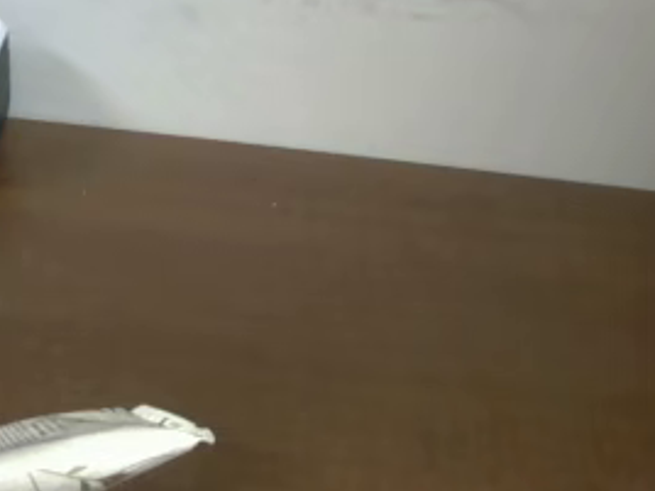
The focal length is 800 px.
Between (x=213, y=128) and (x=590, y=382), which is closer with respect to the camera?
(x=590, y=382)

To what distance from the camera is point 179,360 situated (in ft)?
1.279

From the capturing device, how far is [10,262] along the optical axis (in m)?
0.442

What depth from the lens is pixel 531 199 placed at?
0.609 metres

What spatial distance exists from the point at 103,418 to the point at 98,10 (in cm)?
37.4

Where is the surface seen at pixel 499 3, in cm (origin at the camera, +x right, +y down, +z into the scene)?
(12.3, -17.5, 58.0)

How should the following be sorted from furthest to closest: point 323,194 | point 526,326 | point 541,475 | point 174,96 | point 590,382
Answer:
point 174,96 > point 323,194 > point 526,326 > point 590,382 > point 541,475

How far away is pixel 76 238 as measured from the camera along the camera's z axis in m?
0.476

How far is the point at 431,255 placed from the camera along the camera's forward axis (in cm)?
51.7

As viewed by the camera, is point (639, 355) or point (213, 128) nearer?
point (639, 355)

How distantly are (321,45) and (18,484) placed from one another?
1.372 ft

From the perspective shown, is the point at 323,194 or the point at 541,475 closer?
the point at 541,475

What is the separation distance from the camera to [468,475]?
0.351 meters

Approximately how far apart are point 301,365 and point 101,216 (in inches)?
7.25

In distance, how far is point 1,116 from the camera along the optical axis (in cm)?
57.9

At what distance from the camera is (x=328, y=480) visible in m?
0.335

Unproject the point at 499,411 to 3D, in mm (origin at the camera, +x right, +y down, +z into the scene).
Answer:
(81, 79, 391)

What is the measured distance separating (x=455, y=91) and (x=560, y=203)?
0.377 ft

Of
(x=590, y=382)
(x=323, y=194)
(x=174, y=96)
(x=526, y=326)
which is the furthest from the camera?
(x=174, y=96)

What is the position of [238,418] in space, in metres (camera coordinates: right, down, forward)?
(-0.041, 0.078, 0.360)

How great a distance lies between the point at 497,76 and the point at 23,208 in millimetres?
357

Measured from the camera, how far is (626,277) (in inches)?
20.74

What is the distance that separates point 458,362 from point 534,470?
0.076m
